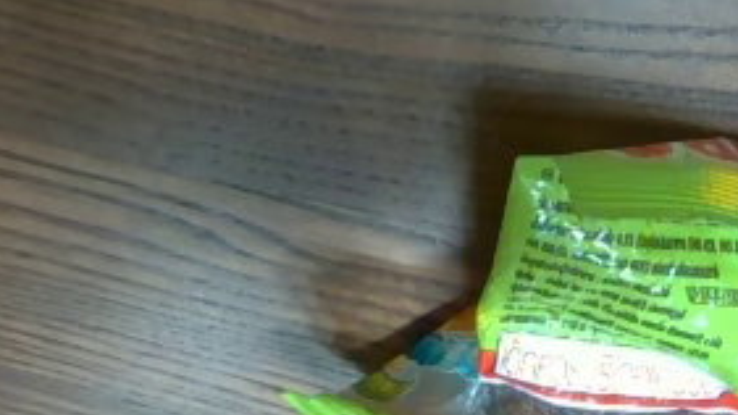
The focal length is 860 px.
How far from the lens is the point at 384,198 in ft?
0.704

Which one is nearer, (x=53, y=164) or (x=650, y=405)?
(x=650, y=405)

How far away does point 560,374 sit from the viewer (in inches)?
7.27

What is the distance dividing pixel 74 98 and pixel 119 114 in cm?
1.2

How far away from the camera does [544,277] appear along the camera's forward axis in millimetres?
164

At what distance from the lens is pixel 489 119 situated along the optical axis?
0.204m

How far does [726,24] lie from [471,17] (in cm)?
5.7

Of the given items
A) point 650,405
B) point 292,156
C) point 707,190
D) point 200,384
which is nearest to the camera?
point 707,190

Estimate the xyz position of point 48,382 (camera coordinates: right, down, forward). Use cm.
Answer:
(-9.2, 5.0, 24.3)

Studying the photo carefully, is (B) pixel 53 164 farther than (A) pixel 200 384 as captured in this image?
No

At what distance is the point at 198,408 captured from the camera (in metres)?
0.245

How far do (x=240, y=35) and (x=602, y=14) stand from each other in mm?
83

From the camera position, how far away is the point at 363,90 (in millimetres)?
202

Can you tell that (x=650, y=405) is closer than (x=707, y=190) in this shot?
No

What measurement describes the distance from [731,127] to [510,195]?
0.077 m

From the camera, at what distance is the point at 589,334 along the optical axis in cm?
17.4

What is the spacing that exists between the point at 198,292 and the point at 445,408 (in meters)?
0.072

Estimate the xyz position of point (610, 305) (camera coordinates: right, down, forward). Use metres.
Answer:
(0.046, 0.019, 0.165)

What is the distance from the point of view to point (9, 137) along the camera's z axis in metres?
0.211

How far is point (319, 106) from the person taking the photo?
8.05 inches

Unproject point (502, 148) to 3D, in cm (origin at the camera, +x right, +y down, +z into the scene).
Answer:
(3.2, -1.4, 20.7)

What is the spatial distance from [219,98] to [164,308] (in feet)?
0.207

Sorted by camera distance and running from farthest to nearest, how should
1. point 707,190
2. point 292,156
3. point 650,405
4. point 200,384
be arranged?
point 200,384 → point 292,156 → point 650,405 → point 707,190
